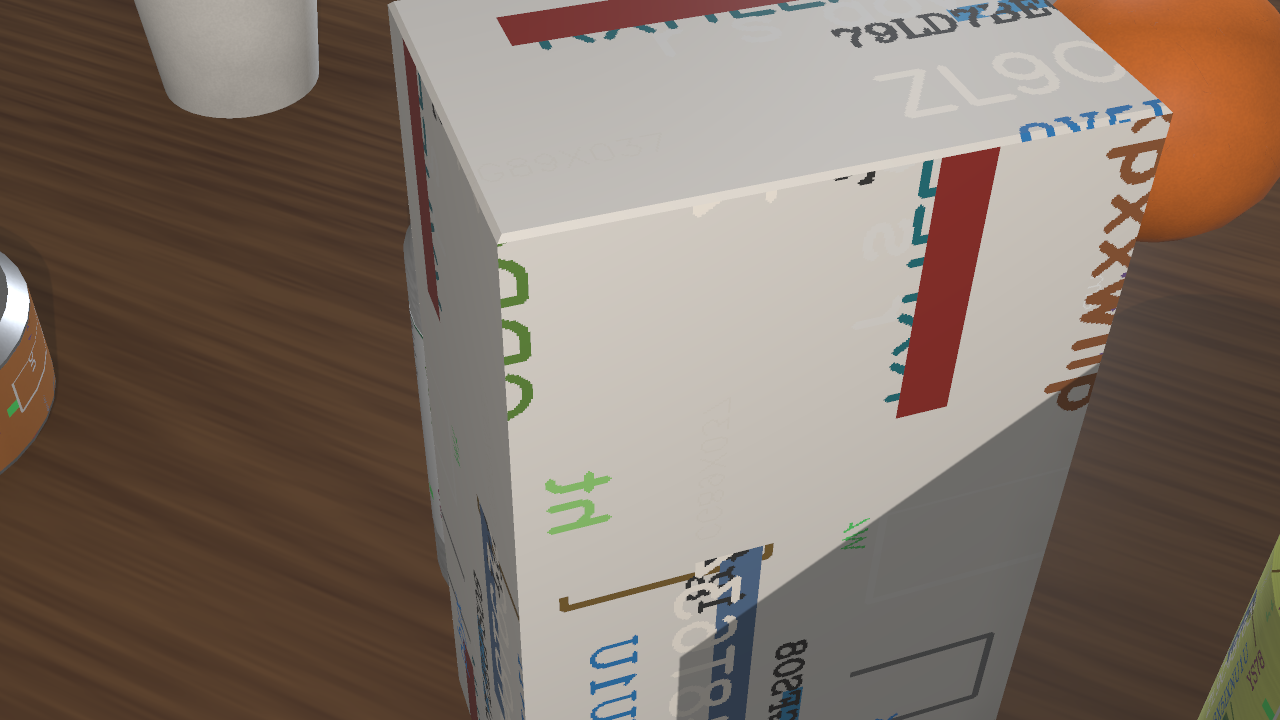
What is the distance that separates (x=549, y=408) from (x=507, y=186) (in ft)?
0.101

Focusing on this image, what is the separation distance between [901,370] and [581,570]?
5.5cm

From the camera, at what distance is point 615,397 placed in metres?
0.199

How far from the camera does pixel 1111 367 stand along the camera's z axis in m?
0.407

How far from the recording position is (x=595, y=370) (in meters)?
0.195

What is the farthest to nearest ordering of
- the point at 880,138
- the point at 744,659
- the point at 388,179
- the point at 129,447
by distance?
1. the point at 388,179
2. the point at 129,447
3. the point at 744,659
4. the point at 880,138

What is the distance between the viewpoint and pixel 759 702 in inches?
10.18

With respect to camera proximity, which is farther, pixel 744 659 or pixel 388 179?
pixel 388 179

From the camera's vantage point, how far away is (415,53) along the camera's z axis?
0.208 metres

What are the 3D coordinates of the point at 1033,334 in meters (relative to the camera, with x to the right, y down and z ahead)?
(0.058, -0.004, 0.220)

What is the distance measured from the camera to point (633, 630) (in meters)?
0.233

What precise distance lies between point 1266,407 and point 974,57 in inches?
9.01

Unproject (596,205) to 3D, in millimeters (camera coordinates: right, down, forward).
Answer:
(-5, -19, 181)

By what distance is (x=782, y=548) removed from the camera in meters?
0.233

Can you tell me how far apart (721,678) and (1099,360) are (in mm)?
80

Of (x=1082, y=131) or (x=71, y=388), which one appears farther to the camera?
(x=71, y=388)

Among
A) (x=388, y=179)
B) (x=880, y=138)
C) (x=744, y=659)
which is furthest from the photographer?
(x=388, y=179)

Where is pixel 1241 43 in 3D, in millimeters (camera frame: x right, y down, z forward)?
(160, -84, 400)

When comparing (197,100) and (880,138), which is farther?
(197,100)

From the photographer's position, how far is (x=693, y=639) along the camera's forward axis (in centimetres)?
24.0

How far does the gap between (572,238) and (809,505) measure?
7.0 centimetres

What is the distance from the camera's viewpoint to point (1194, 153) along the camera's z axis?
40.2cm

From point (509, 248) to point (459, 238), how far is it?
0.026 metres
